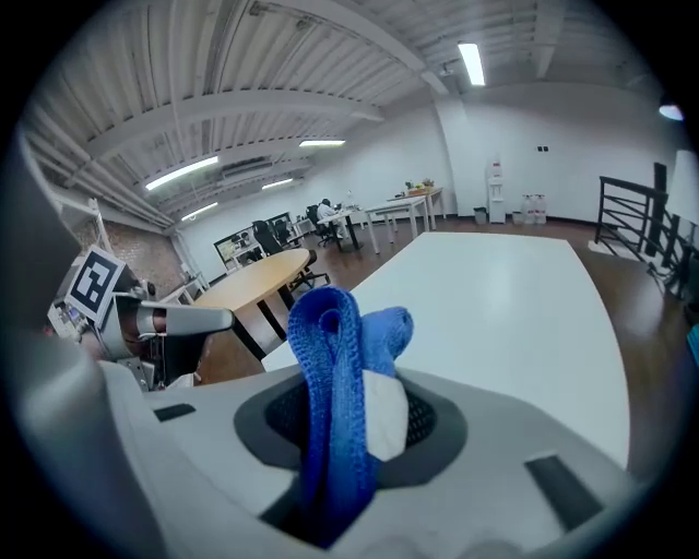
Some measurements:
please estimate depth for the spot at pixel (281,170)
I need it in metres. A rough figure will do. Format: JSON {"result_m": 4.29}
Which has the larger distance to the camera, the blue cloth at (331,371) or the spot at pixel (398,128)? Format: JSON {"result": "spot at pixel (398,128)"}
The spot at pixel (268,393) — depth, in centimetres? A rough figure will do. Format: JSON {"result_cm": 6}
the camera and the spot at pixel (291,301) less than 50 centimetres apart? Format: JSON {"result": false}
